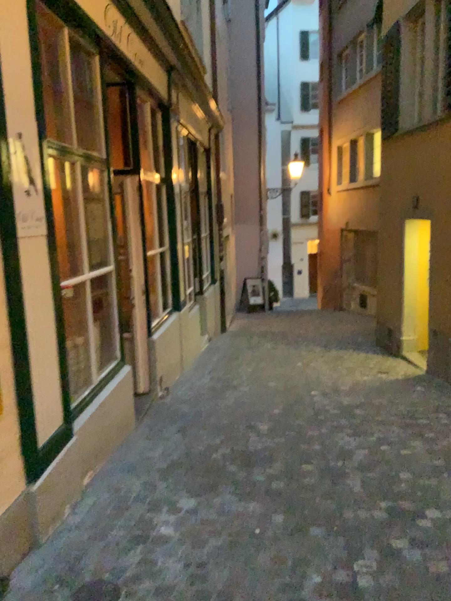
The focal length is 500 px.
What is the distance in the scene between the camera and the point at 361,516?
266 cm

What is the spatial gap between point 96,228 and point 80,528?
2008 mm

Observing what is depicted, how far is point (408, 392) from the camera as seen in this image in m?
4.97

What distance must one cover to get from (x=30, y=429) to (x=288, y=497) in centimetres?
149

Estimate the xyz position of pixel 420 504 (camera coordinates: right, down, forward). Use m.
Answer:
(1.08, 1.17, 2.77)

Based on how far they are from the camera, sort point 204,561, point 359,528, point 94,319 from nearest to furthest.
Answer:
point 204,561 < point 359,528 < point 94,319

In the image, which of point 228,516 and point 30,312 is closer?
point 30,312

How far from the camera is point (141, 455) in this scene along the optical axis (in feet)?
11.4

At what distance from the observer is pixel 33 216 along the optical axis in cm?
227

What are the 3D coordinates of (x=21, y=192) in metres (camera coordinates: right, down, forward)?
(-0.88, -0.44, 2.17)

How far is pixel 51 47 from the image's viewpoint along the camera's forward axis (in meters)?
2.51

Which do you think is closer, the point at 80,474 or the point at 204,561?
the point at 204,561

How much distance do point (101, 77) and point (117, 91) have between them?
779mm

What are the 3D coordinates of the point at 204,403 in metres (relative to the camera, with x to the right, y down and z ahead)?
(-0.19, 1.04, 4.74)

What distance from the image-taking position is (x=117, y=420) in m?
3.69

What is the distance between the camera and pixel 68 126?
268cm

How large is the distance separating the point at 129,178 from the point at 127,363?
68.6 inches

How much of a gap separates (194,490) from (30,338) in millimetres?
1340

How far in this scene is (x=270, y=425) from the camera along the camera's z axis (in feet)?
13.7

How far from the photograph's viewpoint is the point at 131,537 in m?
2.39

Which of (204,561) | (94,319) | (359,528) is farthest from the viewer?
(94,319)

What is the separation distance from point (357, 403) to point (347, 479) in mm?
1665

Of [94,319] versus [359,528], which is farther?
[94,319]
